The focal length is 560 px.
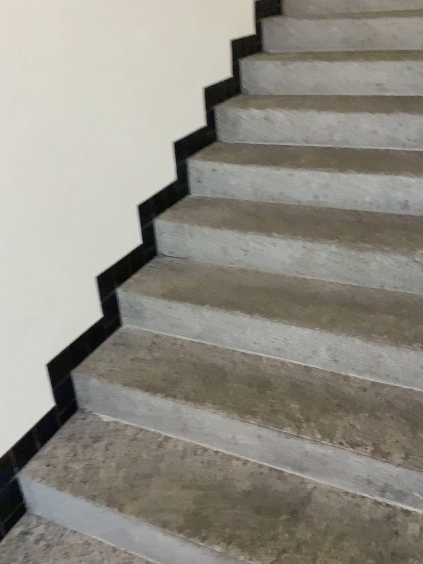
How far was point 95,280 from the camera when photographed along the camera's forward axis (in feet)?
6.21

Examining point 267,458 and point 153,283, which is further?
point 153,283

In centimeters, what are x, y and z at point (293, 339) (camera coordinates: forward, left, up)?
(175, -25, -18)

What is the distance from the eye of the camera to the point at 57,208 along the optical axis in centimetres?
166

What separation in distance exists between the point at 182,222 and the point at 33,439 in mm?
935

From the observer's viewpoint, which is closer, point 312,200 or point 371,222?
point 371,222

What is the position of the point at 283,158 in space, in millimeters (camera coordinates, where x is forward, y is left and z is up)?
(2289, -293, 505)

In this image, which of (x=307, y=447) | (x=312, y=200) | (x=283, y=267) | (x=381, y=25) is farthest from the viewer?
(x=381, y=25)

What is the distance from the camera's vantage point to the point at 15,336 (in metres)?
1.58

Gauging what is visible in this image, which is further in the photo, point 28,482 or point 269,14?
point 269,14

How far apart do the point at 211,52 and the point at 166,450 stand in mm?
1671

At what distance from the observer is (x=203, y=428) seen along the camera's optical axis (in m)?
1.69

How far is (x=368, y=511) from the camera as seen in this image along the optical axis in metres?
1.47

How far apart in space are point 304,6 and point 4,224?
219 cm

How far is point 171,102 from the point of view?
86.1 inches

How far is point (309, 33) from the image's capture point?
2.77m

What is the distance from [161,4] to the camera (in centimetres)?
200

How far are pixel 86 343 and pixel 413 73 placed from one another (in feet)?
5.90

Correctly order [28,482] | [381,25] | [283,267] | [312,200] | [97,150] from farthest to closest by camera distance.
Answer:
1. [381,25]
2. [312,200]
3. [283,267]
4. [97,150]
5. [28,482]

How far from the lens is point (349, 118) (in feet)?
7.63

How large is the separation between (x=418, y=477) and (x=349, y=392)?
302 millimetres

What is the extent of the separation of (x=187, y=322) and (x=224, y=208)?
54cm

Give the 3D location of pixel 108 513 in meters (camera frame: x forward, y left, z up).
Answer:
(1.57, 0.29, -0.64)
